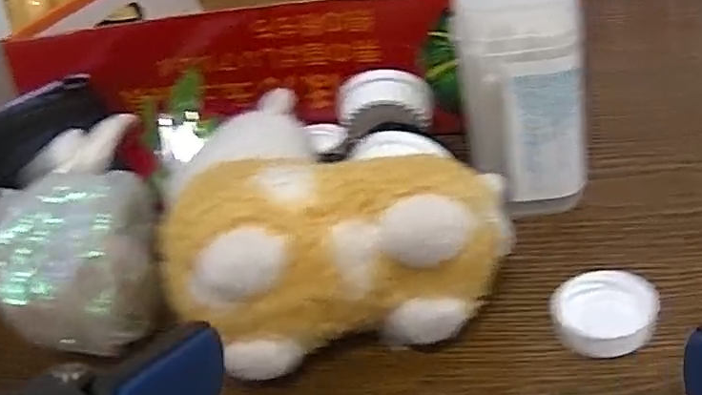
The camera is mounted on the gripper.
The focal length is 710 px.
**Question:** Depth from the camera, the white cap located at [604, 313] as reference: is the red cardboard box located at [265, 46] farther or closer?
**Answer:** farther

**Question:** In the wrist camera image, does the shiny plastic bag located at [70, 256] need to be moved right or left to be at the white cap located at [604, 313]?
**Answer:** right

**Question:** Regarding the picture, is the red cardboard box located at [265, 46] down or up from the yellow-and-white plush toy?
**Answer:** up

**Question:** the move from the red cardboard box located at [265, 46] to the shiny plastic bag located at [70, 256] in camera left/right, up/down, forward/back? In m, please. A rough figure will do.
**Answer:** left 0.03, then down 0.08, then back 0.13

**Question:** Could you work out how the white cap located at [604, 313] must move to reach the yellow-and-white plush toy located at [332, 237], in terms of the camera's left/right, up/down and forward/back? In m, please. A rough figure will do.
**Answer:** left 0.08, then up 0.02, then back 0.01

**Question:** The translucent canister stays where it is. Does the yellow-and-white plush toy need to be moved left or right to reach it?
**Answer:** right

